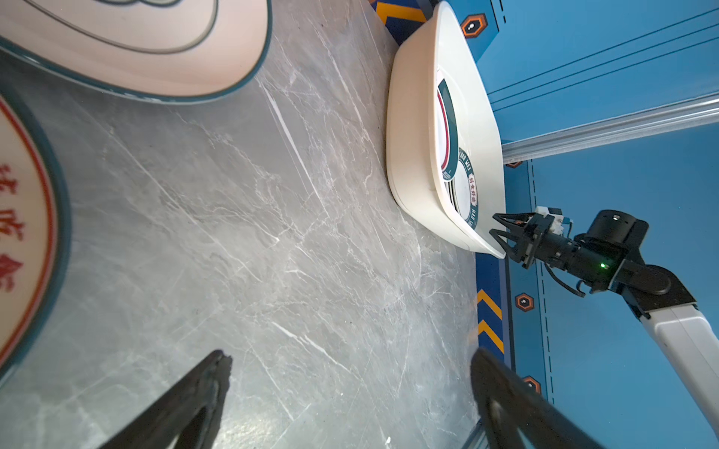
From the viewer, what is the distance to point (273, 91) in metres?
0.237

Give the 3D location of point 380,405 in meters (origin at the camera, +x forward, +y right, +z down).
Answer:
(0.327, 0.039, 0.225)

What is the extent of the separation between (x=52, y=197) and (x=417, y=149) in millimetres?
312

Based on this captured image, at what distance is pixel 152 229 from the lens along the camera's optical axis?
0.520ft

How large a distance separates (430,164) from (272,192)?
0.189 m

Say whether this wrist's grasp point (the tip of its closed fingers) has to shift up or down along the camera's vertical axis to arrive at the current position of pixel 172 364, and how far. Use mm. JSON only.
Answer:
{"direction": "down", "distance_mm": 35}

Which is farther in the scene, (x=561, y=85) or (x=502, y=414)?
(x=561, y=85)

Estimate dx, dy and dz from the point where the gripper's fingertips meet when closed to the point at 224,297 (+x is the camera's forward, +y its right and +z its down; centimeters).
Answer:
(9.4, -9.3, 0.3)

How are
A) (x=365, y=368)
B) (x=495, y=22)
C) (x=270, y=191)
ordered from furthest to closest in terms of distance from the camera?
(x=495, y=22), (x=365, y=368), (x=270, y=191)

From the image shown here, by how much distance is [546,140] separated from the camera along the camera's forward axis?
0.705 m

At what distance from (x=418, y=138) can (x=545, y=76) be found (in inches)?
16.24

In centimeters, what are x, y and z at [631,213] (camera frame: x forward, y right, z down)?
(60.0, 67.0, -1.6)

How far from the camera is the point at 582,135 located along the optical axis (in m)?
0.658

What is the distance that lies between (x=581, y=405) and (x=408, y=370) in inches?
21.04

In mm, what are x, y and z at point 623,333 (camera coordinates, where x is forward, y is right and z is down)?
(573, 623, 241)

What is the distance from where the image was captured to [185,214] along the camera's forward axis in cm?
17.3

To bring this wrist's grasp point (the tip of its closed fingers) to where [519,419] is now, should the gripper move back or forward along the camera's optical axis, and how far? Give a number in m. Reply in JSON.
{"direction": "back", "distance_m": 0.022}

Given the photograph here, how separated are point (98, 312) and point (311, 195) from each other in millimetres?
174

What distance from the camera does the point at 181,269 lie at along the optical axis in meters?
0.169

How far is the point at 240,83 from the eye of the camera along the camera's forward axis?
0.185m

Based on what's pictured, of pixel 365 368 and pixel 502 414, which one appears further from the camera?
pixel 365 368

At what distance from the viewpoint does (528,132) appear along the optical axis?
702 mm

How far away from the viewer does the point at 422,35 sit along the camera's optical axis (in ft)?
1.177

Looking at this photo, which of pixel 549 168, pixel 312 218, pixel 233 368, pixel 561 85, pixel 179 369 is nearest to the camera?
pixel 179 369

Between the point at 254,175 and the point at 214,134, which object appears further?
the point at 254,175

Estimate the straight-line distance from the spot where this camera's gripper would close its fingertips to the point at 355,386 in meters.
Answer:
0.238

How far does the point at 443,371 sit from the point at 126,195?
1.806 feet
